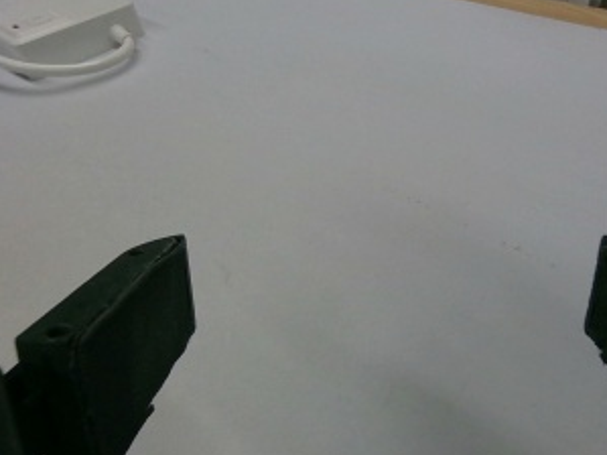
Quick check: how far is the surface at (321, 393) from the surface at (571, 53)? Estimated: 27.5 centimeters.
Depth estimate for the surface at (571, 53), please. Somewhere near 27.4 centimeters.
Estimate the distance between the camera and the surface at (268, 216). 19.9 centimeters from the camera.
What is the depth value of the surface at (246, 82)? Somewhere near 28.2 centimeters.
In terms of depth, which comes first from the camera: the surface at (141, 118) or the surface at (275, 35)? The surface at (141, 118) is nearer.
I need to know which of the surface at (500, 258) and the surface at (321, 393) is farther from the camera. That would be the surface at (500, 258).
